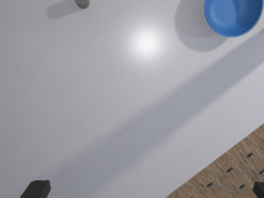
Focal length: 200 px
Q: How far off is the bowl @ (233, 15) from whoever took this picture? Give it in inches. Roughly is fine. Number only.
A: 16
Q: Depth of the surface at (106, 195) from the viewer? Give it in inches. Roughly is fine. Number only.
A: 18
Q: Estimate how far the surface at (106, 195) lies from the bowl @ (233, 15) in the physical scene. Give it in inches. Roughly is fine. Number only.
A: 18
